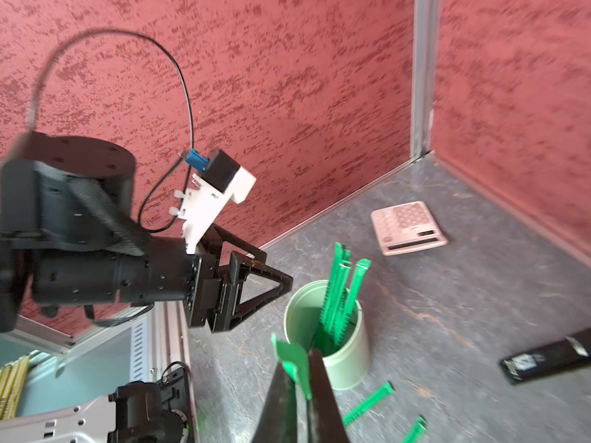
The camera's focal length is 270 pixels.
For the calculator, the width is 124 mm.
